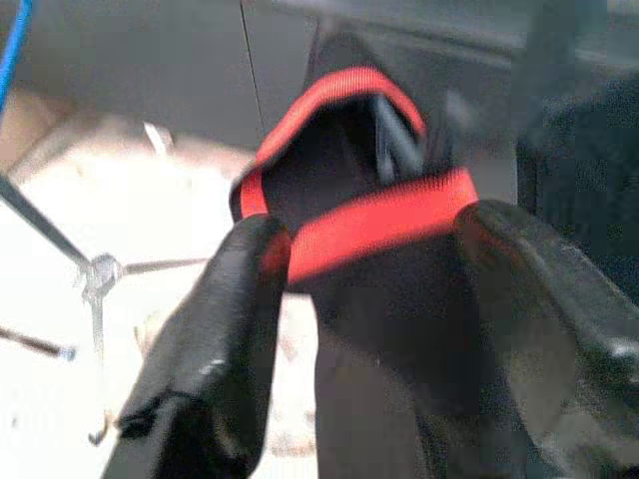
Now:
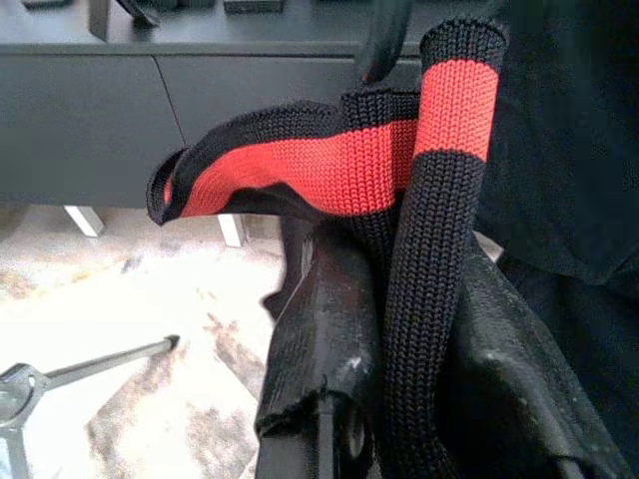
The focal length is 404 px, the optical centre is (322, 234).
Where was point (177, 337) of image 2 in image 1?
hidden
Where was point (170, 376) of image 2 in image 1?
hidden
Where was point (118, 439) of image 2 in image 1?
hidden
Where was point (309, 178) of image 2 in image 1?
moved
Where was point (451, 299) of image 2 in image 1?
on the gripper
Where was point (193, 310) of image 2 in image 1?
hidden
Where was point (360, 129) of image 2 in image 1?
moved
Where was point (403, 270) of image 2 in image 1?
on the gripper
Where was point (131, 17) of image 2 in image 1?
out of view
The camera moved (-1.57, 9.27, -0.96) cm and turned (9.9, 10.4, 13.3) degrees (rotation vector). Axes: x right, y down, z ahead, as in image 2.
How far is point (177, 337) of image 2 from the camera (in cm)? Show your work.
In image 1: hidden, so can't triangulate
Depth by eye ≈ 87.7 cm
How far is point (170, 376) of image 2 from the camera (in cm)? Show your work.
In image 1: hidden, so can't triangulate
Depth by eye ≈ 82.3 cm
